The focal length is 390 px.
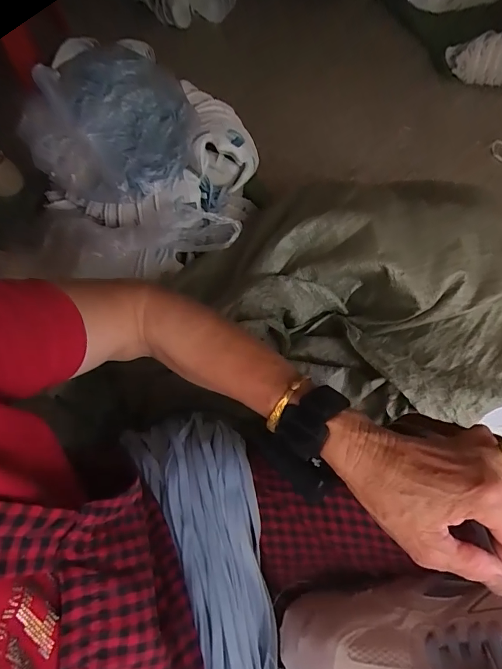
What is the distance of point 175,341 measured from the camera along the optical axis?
31.4 centimetres

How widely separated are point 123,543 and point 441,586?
0.784 feet

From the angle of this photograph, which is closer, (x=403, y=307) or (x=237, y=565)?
(x=237, y=565)

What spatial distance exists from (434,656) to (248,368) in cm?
22.9

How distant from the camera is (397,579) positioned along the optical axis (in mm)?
324

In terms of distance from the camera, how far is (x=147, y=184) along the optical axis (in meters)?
0.706

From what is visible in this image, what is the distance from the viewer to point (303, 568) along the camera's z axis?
0.342m

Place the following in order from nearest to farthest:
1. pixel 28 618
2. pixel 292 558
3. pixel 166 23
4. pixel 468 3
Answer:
pixel 28 618 < pixel 292 558 < pixel 166 23 < pixel 468 3

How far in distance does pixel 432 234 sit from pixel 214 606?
1.975 feet

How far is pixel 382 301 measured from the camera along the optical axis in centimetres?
67.9

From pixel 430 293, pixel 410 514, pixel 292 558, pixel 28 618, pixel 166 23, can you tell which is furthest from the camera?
pixel 166 23

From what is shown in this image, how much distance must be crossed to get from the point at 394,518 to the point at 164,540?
0.557ft

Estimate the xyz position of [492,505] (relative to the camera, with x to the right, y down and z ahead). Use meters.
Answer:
(0.145, 0.103, 0.236)

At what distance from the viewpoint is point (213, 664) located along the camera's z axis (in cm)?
28.0

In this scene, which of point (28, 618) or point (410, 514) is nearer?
point (28, 618)

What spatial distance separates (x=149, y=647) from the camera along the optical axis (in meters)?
0.226

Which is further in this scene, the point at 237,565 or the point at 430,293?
the point at 430,293

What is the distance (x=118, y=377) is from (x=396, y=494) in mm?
586

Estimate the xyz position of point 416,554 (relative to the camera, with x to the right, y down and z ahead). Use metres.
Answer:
(0.106, 0.141, 0.252)

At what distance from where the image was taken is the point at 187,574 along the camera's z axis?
0.305 meters

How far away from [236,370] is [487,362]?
53.7cm

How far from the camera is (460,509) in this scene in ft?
0.795

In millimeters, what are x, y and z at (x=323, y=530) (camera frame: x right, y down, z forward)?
(59, 162, 326)
